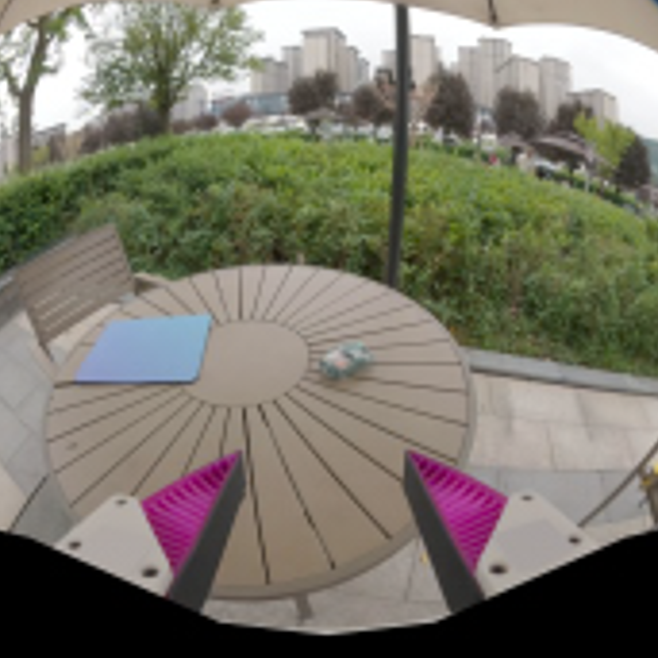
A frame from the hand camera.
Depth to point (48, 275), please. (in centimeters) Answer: 85.0
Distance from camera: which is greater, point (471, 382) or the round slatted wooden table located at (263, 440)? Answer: point (471, 382)
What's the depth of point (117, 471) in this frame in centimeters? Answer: 36.7
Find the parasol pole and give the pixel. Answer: (402, 171)
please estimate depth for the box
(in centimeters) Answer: no box in view
